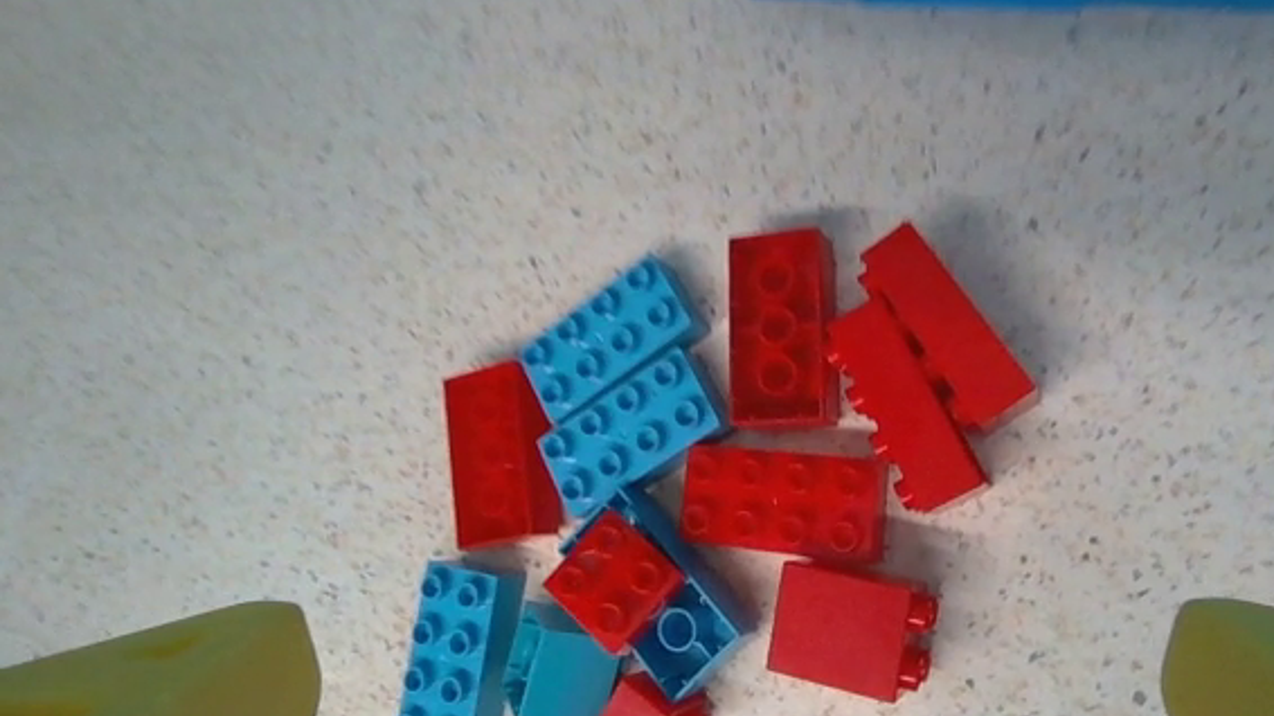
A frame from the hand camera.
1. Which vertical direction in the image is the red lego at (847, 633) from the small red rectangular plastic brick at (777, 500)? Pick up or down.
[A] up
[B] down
[B] down
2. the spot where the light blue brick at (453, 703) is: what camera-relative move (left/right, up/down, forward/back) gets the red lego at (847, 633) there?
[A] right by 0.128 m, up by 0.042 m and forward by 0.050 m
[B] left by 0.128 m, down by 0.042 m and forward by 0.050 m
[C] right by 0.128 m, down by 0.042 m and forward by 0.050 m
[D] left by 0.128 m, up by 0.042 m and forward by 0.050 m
[B] left by 0.128 m, down by 0.042 m and forward by 0.050 m
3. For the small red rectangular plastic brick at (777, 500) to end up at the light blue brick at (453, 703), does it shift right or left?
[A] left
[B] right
[A] left
